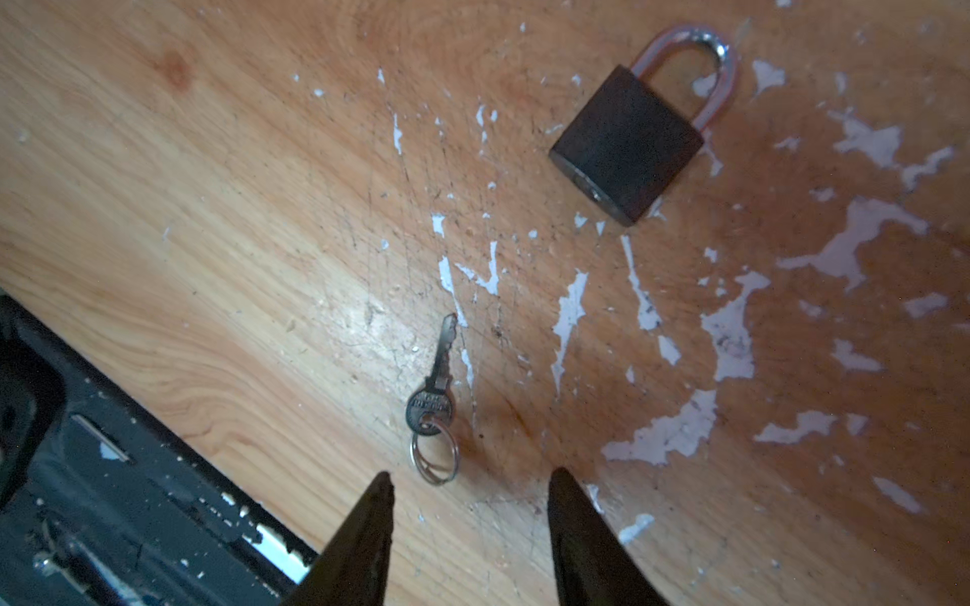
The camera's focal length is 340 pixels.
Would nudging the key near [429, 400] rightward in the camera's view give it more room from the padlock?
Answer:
no
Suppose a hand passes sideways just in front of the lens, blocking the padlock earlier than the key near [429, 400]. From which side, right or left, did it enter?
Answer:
right
